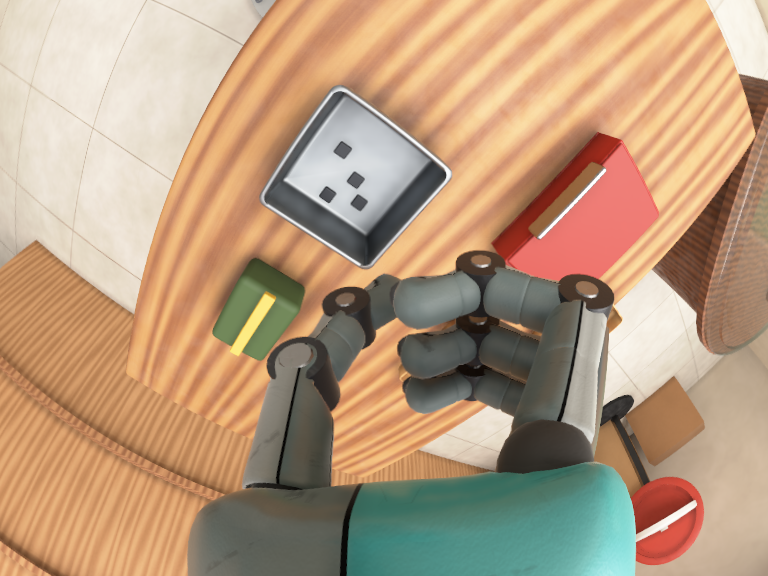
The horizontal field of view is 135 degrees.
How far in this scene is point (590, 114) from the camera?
1.035 feet

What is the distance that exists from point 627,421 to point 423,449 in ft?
6.880

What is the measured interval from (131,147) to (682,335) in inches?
139.63

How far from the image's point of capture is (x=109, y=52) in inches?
28.20

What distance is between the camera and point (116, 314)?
1.353m

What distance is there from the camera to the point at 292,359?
8.3cm

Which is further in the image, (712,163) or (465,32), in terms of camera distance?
(712,163)

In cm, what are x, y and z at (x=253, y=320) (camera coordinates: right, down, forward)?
(-17.0, 4.2, 39.8)

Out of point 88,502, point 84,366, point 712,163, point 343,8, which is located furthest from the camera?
point 84,366

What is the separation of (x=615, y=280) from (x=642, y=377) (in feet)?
7.747

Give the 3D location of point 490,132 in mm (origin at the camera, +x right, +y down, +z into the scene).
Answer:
(125, -182, 337)

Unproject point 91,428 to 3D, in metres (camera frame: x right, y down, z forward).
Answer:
(-1.224, 0.588, 0.874)

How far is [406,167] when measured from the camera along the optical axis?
1.167 ft

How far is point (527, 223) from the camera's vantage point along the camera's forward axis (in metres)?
0.372

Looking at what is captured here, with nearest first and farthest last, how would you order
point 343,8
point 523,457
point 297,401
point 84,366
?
point 523,457, point 297,401, point 343,8, point 84,366

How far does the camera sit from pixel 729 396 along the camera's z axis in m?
1.769

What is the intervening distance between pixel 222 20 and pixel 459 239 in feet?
3.720

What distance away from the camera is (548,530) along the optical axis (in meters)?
0.025

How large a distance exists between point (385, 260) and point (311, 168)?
6.09 inches

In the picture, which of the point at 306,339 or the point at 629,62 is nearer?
the point at 306,339

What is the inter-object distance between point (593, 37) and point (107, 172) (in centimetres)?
167.5

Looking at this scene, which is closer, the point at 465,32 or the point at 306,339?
the point at 306,339

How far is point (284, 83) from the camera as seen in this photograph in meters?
0.299
